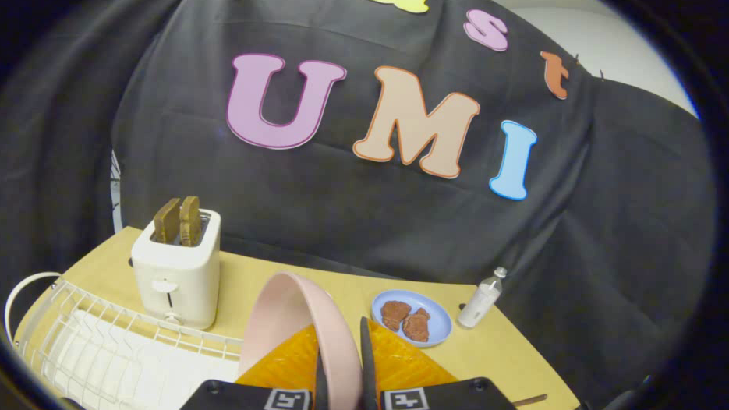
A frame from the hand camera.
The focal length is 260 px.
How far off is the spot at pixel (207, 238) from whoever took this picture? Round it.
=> Roughly 35 cm
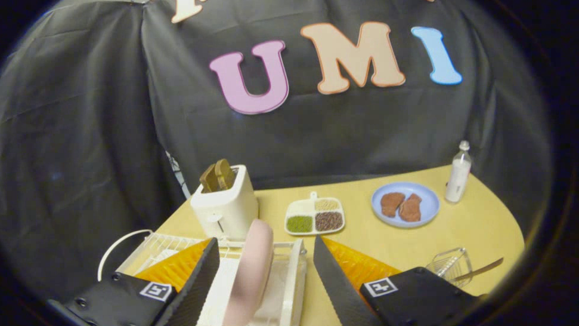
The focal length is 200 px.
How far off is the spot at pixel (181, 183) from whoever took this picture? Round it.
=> Roughly 97 cm
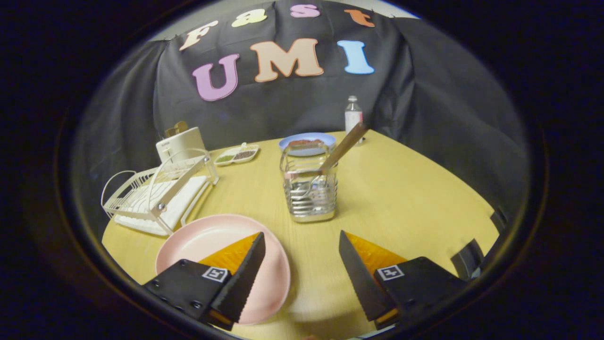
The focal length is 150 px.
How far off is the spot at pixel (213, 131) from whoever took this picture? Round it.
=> Roughly 76 cm
